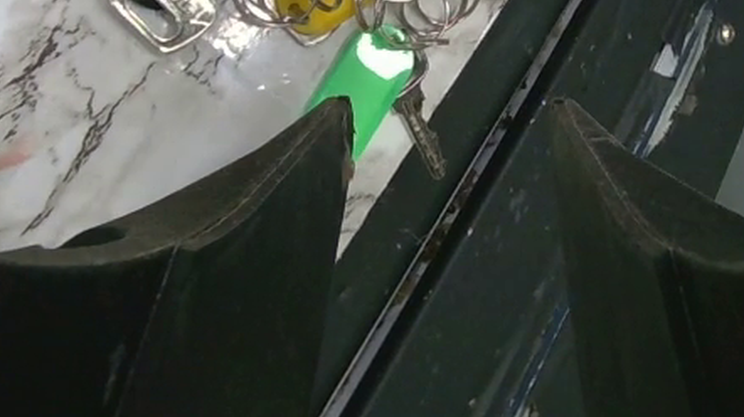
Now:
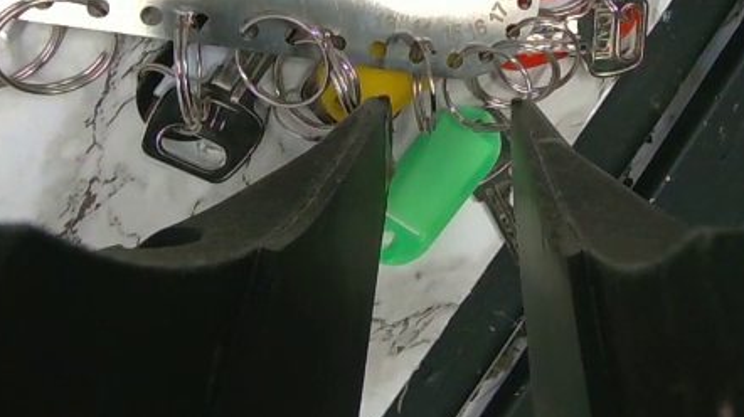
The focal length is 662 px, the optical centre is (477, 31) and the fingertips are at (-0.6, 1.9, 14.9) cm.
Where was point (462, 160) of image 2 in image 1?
[381, 73]
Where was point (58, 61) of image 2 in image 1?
out of view
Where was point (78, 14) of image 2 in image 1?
out of view
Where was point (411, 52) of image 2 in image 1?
out of view
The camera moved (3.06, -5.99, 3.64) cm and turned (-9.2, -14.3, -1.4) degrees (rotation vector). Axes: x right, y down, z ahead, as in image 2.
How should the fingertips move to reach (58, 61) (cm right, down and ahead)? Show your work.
Same point in image 1: out of view, so can't triangulate
Estimated depth ~ 14.0 cm
Right of the camera = (x - centre x) * depth / focal length = (58 - 477) * 14.0 / 662 = -8.9 cm
Down from the camera = (y - centre y) * depth / focal length = (61 - 31) * 14.0 / 662 = 0.6 cm
Offset = (right, down, depth) - fingertips = (-8.9, 0.6, 14.0) - (-0.6, 1.9, 14.9) = (-8.3, -1.3, -0.9) cm
Would closing now pinch that exact spot? no
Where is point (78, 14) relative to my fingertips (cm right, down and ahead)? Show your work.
Same point in image 1: out of view, so can't triangulate
Estimated depth ~ 13.9 cm
Right of the camera = (x - centre x) * depth / focal length = (78 - 477) * 13.9 / 662 = -8.4 cm
Down from the camera = (y - centre y) * depth / focal length = (14 - 31) * 13.9 / 662 = -0.4 cm
Offset = (right, down, depth) - fingertips = (-8.4, -0.4, 13.9) - (-0.6, 1.9, 14.9) = (-7.8, -2.3, -1.0) cm
Would closing now pinch that exact spot? no
